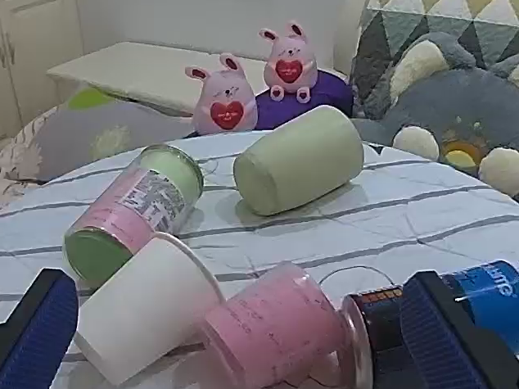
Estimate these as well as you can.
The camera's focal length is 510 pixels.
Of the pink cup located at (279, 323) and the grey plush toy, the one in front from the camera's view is the pink cup.
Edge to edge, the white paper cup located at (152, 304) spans 2.3 inches.
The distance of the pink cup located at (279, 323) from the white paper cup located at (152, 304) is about 3.0 inches.
